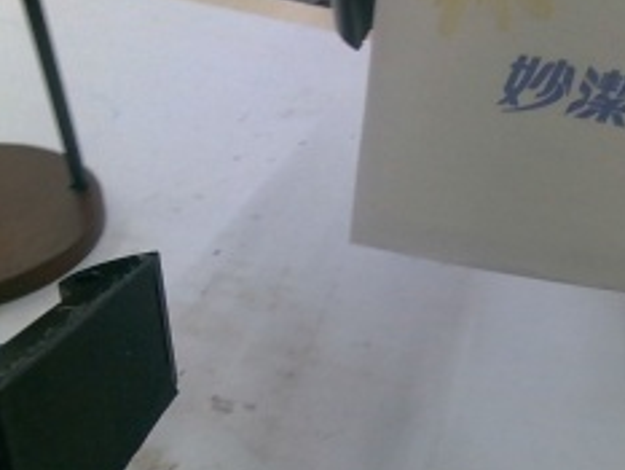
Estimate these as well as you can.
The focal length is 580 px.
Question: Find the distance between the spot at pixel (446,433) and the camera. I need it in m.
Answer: That's 0.202 m.

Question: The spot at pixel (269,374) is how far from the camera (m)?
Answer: About 0.221 m from the camera.

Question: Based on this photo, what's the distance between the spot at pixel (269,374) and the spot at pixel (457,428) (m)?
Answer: About 0.073 m.

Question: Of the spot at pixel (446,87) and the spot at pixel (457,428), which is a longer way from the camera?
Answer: My answer is the spot at pixel (457,428).

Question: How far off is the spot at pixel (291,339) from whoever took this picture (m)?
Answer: Its depth is about 0.235 m.

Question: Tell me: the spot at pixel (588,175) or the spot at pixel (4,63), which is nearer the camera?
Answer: The spot at pixel (588,175) is nearer.

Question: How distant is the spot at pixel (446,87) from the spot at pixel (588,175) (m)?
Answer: Best guess: 0.025 m.

